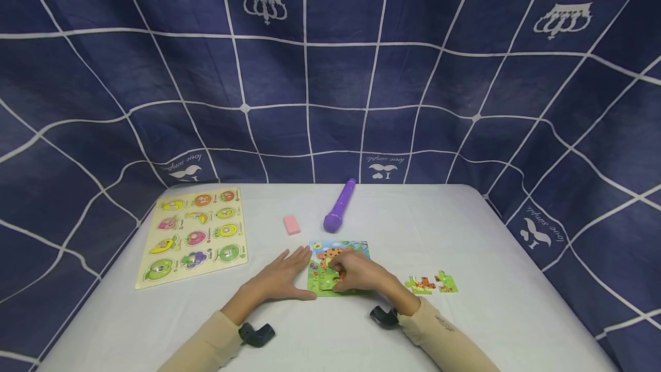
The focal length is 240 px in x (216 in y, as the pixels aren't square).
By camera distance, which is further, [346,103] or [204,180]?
[204,180]

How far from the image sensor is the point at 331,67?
52.3 cm

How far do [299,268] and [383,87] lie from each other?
50.7 cm

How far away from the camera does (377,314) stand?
0.450 m

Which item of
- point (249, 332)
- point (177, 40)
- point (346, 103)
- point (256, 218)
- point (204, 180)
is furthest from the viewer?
point (204, 180)

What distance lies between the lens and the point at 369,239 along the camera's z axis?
24.79 inches

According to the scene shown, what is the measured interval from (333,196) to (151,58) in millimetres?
583

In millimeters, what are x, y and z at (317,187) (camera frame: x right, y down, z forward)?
(-60, 7, 824)

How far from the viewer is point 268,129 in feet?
2.041

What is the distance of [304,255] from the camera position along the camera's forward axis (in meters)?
0.572

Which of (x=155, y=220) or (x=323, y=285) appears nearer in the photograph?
(x=323, y=285)

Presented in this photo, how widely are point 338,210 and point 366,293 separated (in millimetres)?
237

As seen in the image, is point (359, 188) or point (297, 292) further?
point (359, 188)

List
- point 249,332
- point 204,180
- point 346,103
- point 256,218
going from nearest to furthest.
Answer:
point 249,332, point 346,103, point 256,218, point 204,180

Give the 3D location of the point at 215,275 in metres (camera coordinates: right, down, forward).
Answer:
(-0.262, 0.219, 0.523)

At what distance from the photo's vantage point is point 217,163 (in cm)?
73.7

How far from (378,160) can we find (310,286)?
1.452 ft

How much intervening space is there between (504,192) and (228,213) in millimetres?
826

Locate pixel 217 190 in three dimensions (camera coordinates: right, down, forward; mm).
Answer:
(-365, 15, 738)

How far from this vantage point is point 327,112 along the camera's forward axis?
0.621 meters

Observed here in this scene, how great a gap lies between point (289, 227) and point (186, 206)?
307 millimetres

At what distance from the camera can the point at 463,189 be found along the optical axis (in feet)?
2.741

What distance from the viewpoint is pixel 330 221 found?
62.8 cm
